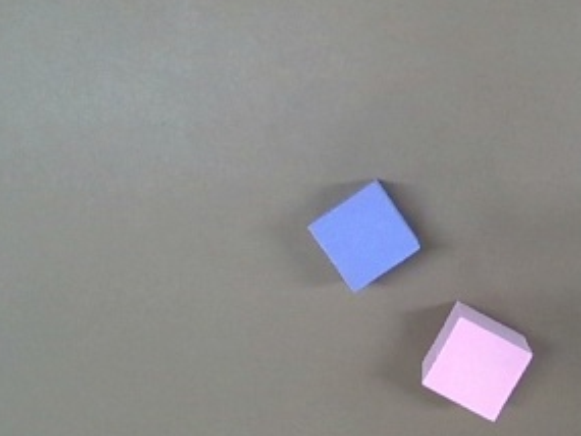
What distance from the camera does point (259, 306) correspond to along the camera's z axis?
66.1cm

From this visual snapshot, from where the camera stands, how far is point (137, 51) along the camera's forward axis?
651 mm

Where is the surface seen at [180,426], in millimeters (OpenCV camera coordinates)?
(-89, 173, 680)

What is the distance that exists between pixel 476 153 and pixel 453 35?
0.096 meters

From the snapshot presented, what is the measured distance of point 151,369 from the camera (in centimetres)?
67.8

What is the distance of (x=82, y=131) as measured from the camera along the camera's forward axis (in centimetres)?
66.4

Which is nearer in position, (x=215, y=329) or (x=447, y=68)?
(x=447, y=68)

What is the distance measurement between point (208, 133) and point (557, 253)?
0.299 meters

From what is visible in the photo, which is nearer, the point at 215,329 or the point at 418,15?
the point at 418,15

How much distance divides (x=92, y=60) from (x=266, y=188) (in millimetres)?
171

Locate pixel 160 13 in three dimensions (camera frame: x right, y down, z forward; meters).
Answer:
(-0.102, -0.163, 0.645)

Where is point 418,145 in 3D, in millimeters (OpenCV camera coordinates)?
(104, -59, 630)

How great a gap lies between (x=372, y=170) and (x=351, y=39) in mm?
106

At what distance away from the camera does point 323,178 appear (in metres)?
0.643

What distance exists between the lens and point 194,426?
67.9 cm

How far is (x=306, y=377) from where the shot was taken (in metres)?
0.662

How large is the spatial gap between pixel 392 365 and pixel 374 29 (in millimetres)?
275

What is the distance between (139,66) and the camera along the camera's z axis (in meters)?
0.652

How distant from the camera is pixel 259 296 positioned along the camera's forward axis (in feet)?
2.165

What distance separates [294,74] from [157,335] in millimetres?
241
